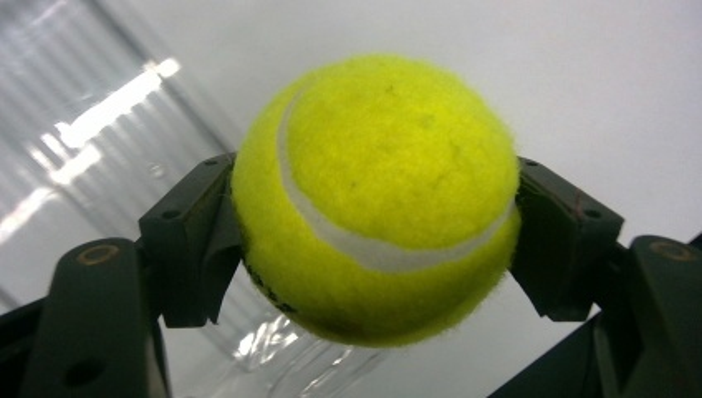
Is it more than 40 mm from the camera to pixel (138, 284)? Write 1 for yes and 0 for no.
1
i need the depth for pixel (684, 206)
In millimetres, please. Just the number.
231
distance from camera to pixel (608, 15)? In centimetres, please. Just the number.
21.0
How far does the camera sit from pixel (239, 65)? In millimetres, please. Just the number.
195
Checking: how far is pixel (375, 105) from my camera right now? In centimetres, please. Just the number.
8.2
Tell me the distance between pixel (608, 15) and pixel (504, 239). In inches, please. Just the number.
8.1
